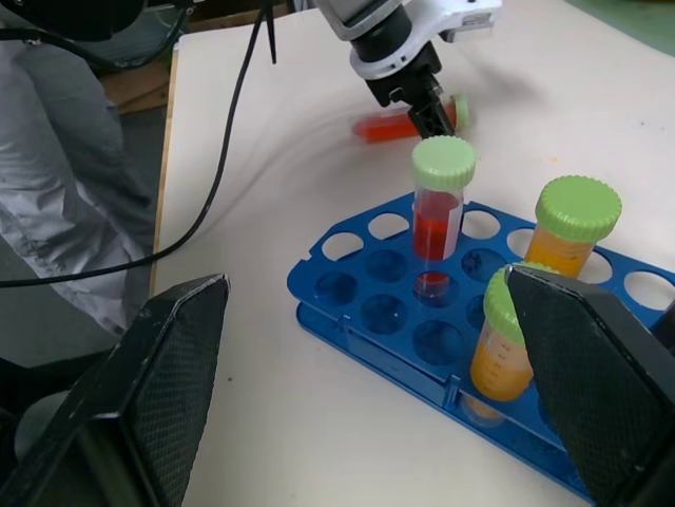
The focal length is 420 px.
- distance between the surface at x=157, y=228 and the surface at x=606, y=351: 38.6cm
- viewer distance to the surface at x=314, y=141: 43.4cm
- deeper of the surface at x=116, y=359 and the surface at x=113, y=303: The surface at x=113, y=303
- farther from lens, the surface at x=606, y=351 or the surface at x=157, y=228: The surface at x=157, y=228
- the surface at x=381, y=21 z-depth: 30.2cm
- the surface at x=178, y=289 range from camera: 8.3cm
